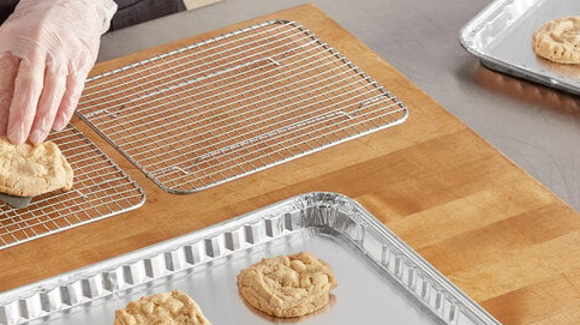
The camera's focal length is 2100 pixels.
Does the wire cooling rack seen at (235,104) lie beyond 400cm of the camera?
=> No.
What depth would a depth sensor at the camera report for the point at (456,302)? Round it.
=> 171cm.
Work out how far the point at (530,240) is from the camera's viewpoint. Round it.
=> 179cm.
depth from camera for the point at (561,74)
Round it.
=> 209cm.
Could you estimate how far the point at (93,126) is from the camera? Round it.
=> 195cm.
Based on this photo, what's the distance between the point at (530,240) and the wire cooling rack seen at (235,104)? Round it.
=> 35cm.
